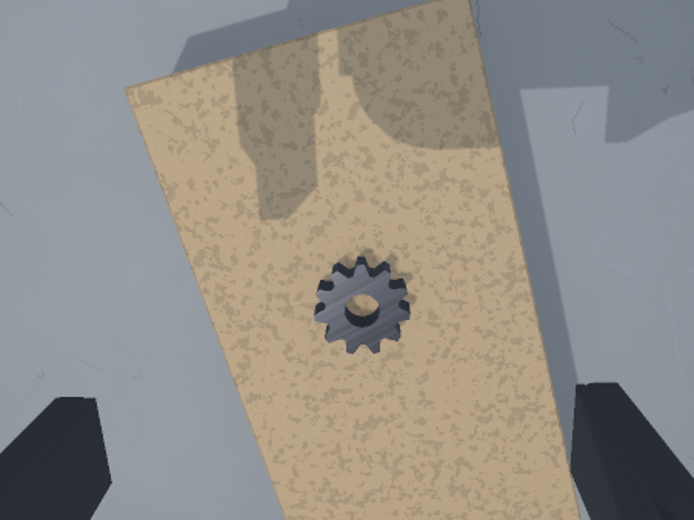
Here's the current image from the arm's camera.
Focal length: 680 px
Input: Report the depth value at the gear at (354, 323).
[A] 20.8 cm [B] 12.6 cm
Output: [A]
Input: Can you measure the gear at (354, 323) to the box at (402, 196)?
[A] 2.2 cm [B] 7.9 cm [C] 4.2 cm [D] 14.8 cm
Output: [C]
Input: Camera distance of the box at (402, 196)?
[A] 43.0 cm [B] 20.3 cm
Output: [B]
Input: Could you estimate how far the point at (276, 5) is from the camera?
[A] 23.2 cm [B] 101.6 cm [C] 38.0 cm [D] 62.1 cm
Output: [A]
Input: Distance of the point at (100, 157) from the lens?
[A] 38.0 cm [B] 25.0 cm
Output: [B]
